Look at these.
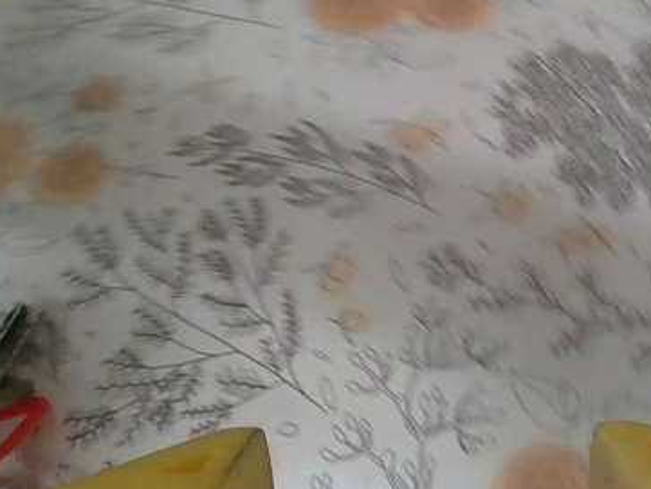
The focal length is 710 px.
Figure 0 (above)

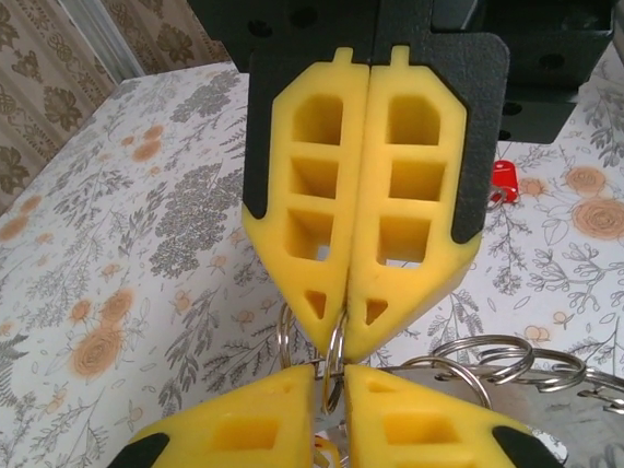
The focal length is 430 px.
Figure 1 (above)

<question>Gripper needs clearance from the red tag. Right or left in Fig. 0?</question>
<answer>Right.</answer>
